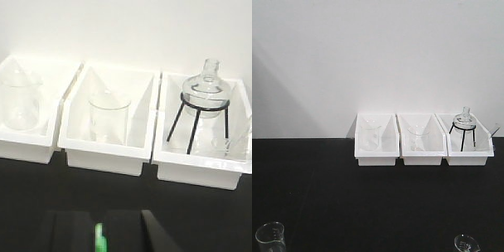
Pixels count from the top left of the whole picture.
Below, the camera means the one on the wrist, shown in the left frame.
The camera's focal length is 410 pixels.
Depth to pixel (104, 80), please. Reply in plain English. It's about 83.3 cm away.
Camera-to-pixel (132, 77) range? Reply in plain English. 83.3 cm, roughly.
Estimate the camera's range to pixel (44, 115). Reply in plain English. The depth is 82.5 cm.
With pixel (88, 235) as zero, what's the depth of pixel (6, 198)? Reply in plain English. 52.6 cm behind.
